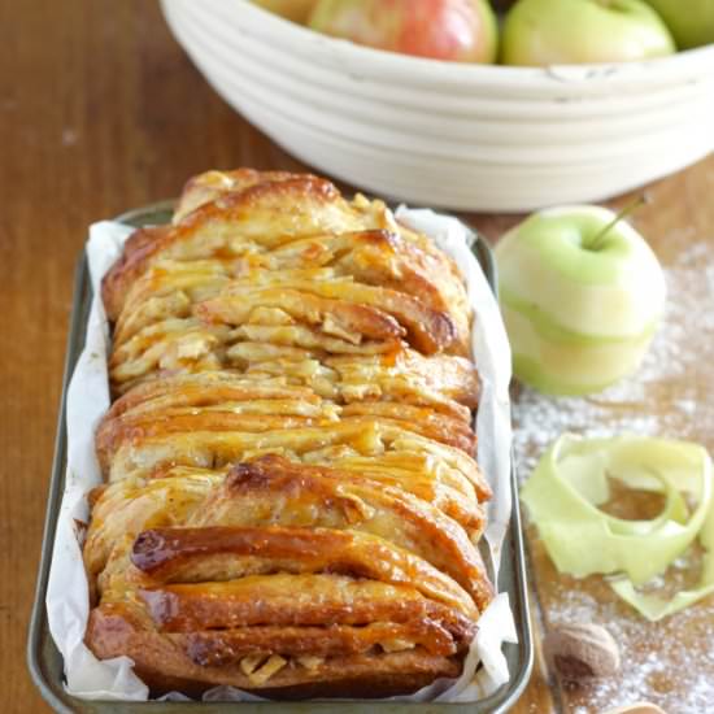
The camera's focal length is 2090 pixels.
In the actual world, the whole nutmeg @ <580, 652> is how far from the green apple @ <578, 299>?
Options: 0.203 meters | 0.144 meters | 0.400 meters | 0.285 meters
0.144 meters
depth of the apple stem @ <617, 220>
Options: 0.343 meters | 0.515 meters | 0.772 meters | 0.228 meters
0.772 meters
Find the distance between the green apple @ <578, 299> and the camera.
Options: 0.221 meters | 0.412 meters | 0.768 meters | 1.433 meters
0.768 meters
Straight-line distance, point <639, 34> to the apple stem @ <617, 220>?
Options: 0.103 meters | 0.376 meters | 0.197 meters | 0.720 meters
0.103 meters
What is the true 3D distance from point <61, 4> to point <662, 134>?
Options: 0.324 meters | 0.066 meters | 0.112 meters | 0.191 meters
0.324 meters
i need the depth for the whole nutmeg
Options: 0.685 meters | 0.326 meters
0.685 meters
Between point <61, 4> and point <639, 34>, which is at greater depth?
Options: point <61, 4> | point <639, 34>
point <61, 4>
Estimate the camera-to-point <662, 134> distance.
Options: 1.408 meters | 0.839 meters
0.839 meters
